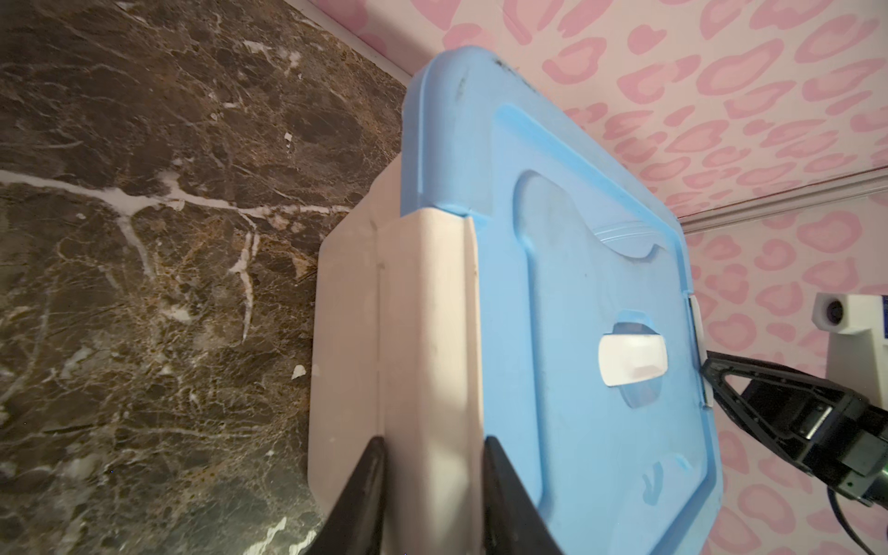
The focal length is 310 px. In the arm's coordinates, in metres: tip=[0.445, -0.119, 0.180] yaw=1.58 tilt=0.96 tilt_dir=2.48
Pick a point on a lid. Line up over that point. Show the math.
Lid: at (584, 270)
Spot straight below the gripper: (430, 456)
Error right in the image ≈ 0.099 m
Error up in the image ≈ 0.067 m
Image right, in the arm's axes = (cos(yaw), sin(yaw)) = (cos(1.58), sin(1.58)) = (-0.009, 1.000)
Image up, in the arm's axes = (-sin(yaw), cos(yaw)) = (-1.000, -0.009)
Move = error right × image right + error up × image up = 0.099 × (-0.009, 1.000) + 0.067 × (-1.000, -0.009) = (-0.068, 0.098) m
Goal = tip + move = (0.445, -0.119) + (-0.068, 0.098) = (0.377, -0.021) m
Length of the move = √((-0.068)² + 0.098²) = 0.119 m
Already lined up (within 0.02 m)? 0.119 ≥ 0.02, so no
